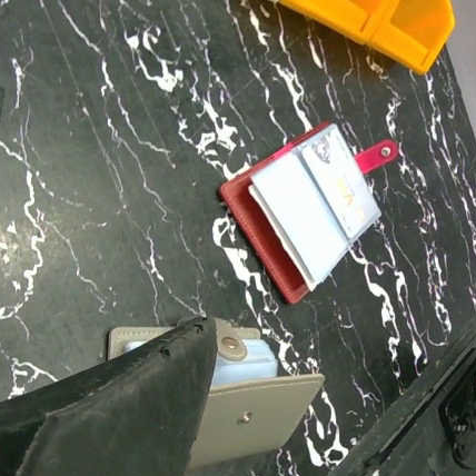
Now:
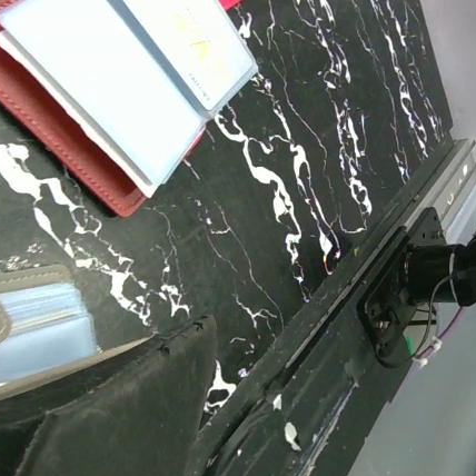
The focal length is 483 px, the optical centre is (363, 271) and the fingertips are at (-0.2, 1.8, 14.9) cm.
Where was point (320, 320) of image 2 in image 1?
[409, 416]
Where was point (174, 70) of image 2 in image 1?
[332, 212]
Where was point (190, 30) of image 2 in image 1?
[344, 187]
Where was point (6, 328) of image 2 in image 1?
[244, 353]
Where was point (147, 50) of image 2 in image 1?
[319, 198]
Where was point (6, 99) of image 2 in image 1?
[243, 222]
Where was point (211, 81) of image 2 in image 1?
[353, 220]
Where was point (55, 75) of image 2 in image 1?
[273, 209]
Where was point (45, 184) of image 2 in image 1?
[252, 276]
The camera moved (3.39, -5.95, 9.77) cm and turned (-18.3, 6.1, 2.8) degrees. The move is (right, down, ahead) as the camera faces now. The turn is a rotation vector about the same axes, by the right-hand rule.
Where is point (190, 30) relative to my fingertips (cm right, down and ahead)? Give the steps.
Match in image 1: (344, 187)
Lens distortion: small
With the camera's turn undone = (344, 187) rotated by (18.3, -6.1, -2.8) degrees = (278, 13)
Shift in x = 278 − 190 = 88 px
Pixels from centre = 278 − 363 = -85 px
Depth = (focal length × move right − pixels from centre × move ahead) / shift = (483 × 3.39 − (-85) × 9.77) / 88 = (1637.37 − (-830.45)) / 88 = 2467.82 / 88 = 28.0 cm
Right of the camera ≈ -10.2 cm
Down from the camera ≈ -14.1 cm
Offset = (right, down, depth) − fingertips = (-10.2, -14.1, 28.0) − (-0.2, 1.8, 14.9) = (-10.0, -15.9, 13.1) cm
Between the fingers? no
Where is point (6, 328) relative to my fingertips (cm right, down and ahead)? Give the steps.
Match in image 1: (244, 353)
Lens distortion: small
With the camera's turn undone = (244, 353) rotated by (18.3, -6.1, -2.8) degrees = (189, 205)
Shift in x = 189 − 6 = 183 px
Pixels from centre = 189 − 363 = -174 px
Depth = (focal length × move right − pixels from centre × move ahead) / shift = (483 × 3.39 − (-174) × 9.77) / 183 = (1637.37 − (-1699.98)) / 183 = 3337.35 / 183 = 18.2 cm
Right of the camera ≈ -13.7 cm
Down from the camera ≈ 2.2 cm
Offset = (right, down, depth) − fingertips = (-13.7, 2.2, 18.2) − (-0.2, 1.8, 14.9) = (-13.5, 0.4, 3.3) cm
Between the fingers? no
